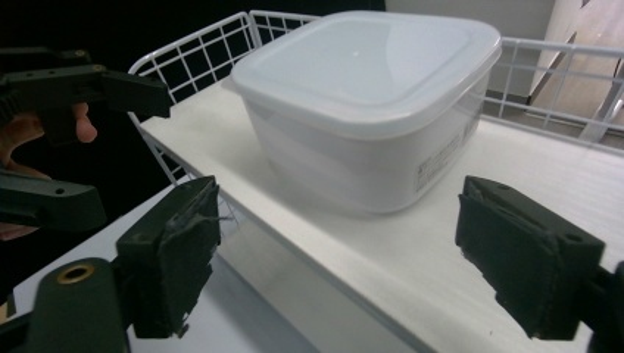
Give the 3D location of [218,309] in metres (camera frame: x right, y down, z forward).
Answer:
(-0.106, 0.153, 0.368)

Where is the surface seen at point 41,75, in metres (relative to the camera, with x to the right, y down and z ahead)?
(-0.150, -0.057, 0.177)

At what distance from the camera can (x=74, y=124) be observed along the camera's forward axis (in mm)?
194

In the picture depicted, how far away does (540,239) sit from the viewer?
0.214ft

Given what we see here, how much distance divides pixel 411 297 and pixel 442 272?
0.02m

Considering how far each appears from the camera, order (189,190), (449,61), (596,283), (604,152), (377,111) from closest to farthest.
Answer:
(596,283)
(189,190)
(377,111)
(449,61)
(604,152)

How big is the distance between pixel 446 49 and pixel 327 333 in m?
0.27

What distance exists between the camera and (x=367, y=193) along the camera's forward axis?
0.508 feet

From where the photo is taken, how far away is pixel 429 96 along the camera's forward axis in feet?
0.43

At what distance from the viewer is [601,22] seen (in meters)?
1.90

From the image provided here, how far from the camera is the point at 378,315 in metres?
0.13

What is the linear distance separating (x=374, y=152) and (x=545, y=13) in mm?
1500

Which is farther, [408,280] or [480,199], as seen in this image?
[408,280]

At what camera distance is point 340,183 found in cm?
16.3

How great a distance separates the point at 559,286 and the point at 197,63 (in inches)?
44.79

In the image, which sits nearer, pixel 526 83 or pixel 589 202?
pixel 589 202

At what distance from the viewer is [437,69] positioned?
0.478 ft

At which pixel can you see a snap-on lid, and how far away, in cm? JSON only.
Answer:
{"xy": [368, 55], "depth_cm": 16.9}
